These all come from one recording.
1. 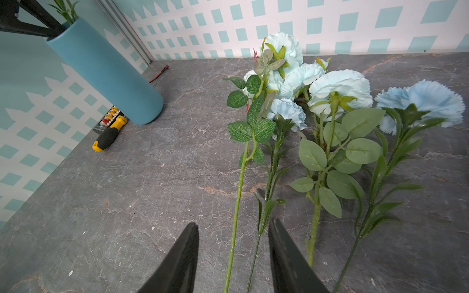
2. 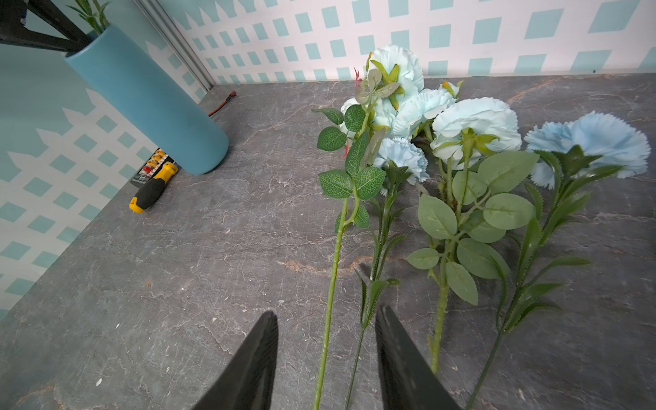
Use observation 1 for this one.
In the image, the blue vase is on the left.
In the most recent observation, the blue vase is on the left.
